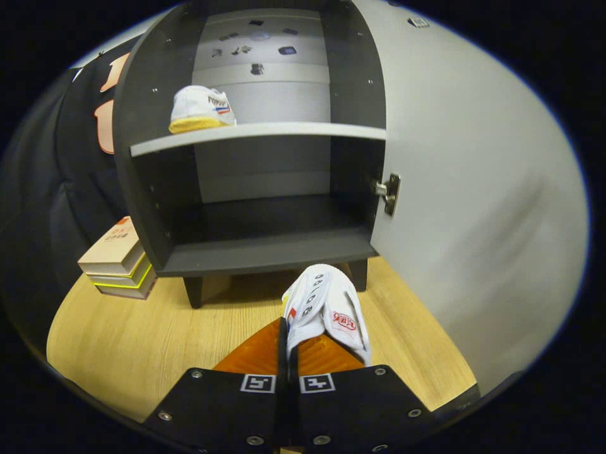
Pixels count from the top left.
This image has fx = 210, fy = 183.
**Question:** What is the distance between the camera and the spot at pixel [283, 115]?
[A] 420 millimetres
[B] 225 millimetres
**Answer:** A

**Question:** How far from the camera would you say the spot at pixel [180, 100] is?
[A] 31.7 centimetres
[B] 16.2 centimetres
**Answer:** B

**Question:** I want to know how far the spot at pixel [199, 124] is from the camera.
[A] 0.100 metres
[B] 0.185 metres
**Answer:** B

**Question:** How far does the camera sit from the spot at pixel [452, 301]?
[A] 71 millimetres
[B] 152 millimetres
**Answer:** B

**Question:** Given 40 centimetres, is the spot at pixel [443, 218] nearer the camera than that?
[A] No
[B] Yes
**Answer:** B

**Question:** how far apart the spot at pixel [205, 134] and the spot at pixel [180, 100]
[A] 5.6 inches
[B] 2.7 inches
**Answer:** B

